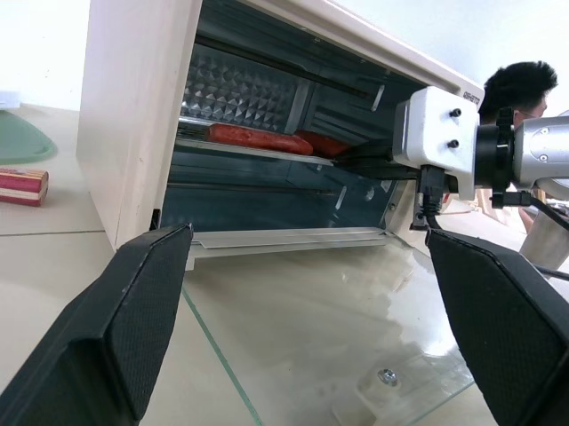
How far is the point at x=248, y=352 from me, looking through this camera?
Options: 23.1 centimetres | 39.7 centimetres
23.1 centimetres

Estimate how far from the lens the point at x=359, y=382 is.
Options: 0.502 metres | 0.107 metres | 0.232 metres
0.232 metres

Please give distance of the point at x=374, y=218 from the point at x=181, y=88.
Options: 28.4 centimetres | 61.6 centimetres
28.4 centimetres

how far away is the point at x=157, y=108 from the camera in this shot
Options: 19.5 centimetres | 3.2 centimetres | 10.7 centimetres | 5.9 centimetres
19.5 centimetres

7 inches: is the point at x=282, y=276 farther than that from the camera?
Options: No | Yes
Yes

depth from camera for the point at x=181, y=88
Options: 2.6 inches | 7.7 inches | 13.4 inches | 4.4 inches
7.7 inches

